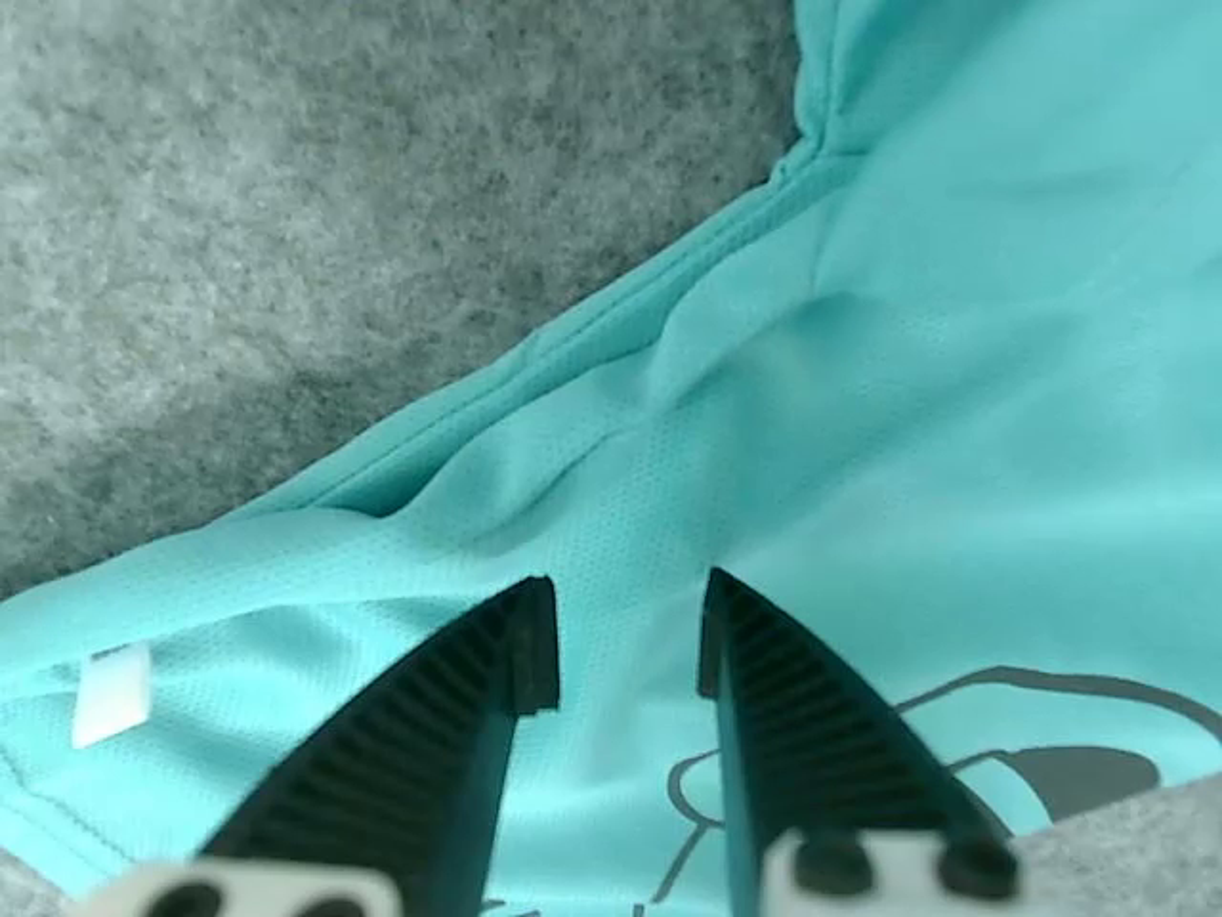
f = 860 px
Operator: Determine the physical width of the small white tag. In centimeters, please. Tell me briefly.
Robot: 1.1 cm
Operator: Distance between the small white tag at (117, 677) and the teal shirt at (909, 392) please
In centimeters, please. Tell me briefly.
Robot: Around 12.3 cm, point to point.
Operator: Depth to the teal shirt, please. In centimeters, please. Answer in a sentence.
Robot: The camera is 13.0 cm from the teal shirt.
